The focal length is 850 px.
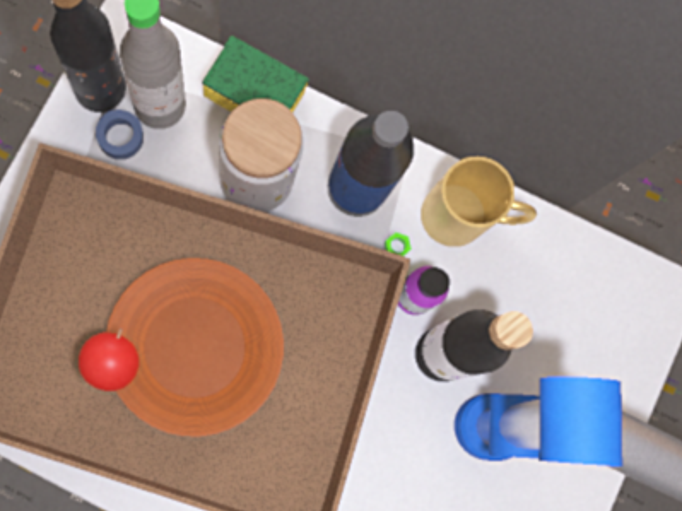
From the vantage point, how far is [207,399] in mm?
891

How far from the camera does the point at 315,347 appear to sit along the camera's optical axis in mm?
924

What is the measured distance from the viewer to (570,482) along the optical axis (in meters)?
0.936

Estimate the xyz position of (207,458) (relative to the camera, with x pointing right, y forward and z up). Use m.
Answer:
(-0.140, 0.884, -0.215)

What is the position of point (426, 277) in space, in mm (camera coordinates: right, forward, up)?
(83, 866, -23)

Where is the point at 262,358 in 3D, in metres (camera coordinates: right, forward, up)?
(-0.084, 0.902, -0.109)

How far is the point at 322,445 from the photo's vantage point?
90.4cm

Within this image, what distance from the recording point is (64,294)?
2.943 ft

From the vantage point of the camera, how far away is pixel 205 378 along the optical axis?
89.7 centimetres

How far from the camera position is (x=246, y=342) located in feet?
2.984

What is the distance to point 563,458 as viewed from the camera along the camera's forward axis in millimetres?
596

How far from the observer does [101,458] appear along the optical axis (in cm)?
86.8

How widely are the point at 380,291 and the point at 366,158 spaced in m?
0.186
